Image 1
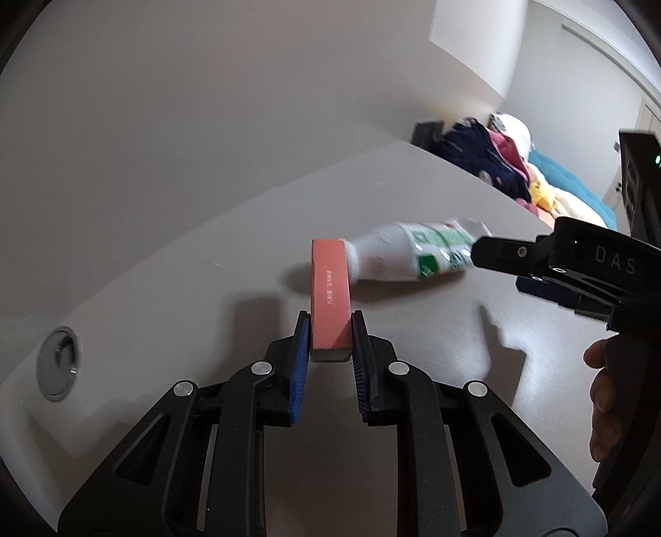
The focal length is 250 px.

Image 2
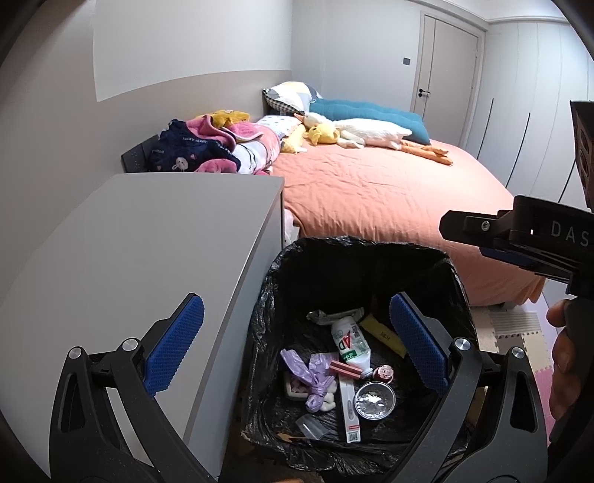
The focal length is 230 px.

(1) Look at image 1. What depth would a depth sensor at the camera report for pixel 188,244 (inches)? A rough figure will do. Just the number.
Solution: 8
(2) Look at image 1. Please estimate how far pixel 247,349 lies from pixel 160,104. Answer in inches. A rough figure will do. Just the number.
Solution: 7
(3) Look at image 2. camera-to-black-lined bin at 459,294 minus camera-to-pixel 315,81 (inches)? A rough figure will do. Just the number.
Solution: -79
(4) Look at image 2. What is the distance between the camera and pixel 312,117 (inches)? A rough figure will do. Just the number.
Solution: 59
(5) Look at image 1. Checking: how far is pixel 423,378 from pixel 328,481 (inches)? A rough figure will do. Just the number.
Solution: 4
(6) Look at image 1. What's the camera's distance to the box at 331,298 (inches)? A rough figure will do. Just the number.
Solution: 5
